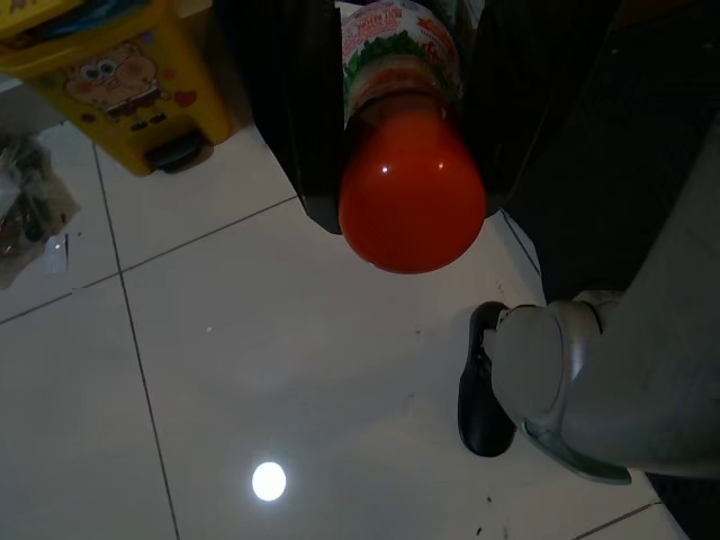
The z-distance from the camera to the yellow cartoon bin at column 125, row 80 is 54.3 cm.
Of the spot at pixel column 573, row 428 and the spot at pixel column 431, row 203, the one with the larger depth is the spot at pixel column 573, row 428.
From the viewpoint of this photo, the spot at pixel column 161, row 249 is 68.8 cm away.
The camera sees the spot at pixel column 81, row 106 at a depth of 54.9 cm.
